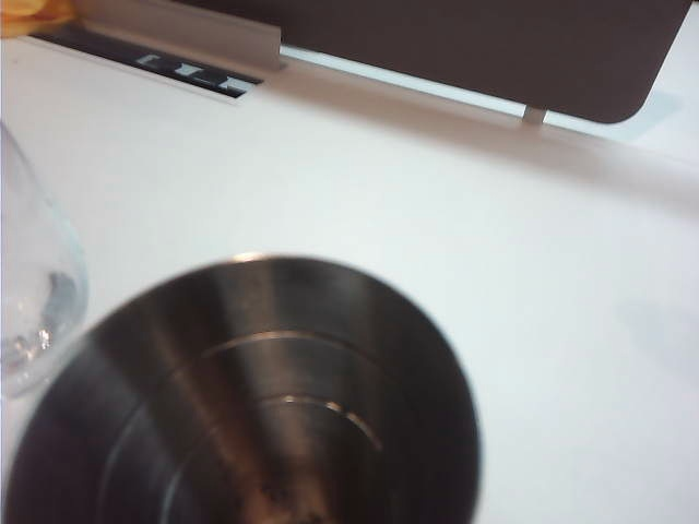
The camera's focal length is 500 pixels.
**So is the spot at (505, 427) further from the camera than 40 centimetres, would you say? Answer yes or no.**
no

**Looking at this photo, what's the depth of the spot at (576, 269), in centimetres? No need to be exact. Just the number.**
40

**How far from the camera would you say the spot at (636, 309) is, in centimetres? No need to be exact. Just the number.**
37

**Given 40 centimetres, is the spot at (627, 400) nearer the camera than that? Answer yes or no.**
yes

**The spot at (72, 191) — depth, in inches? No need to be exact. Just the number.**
17

